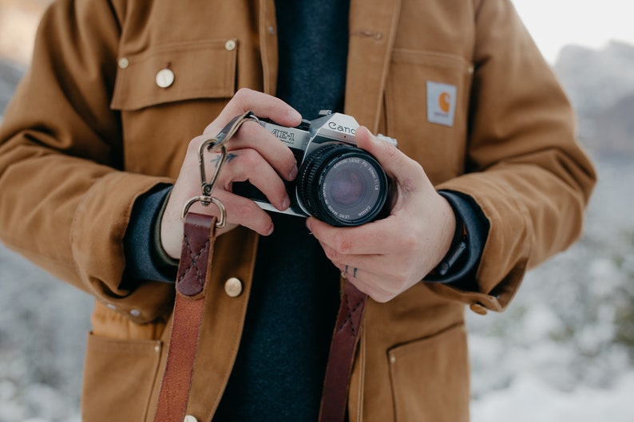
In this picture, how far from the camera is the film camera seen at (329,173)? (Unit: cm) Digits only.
52.9

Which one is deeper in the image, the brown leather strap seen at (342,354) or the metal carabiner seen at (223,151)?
brown leather strap

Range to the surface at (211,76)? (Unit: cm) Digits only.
64.5

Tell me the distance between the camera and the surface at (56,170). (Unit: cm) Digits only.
62.8

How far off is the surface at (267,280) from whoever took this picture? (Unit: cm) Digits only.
63.9

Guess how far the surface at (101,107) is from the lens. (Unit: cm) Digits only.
67.9

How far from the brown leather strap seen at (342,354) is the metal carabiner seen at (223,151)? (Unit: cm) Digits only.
21.9

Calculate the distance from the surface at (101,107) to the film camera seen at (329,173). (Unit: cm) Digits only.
27.9

